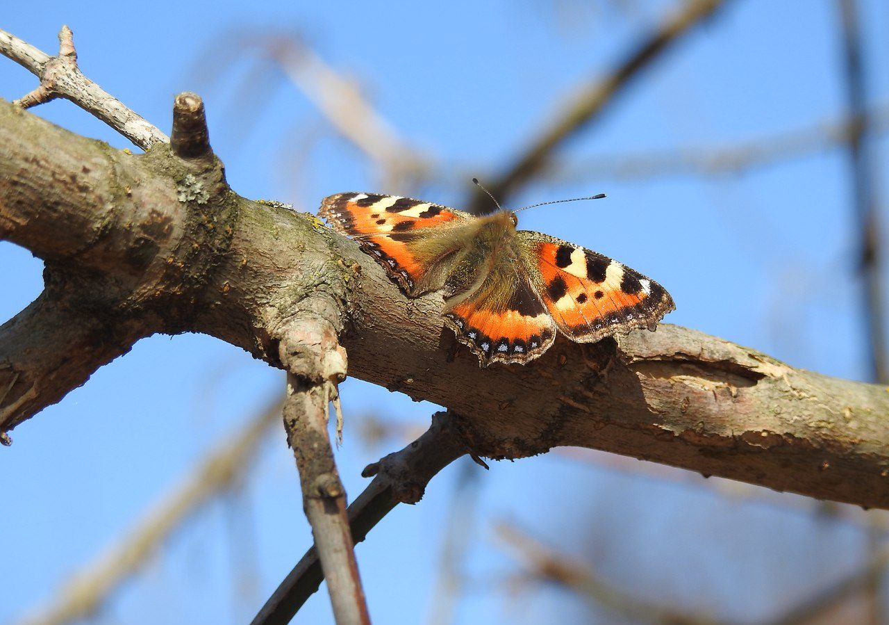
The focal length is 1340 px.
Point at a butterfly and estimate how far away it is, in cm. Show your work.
Position in the image: (498, 276)
Edges: (319, 212), (653, 327)
Apparent span = sqrt((653 - 319)**2 + (327 - 212)**2) = 353 px
Physical span ~ 4.6 cm
Depth = focal length * physical span / apparent span = 1340 * 4.6 / 353 = 17.5 cm
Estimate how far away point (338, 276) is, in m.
0.14
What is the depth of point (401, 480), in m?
0.15
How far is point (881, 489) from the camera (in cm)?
17.1
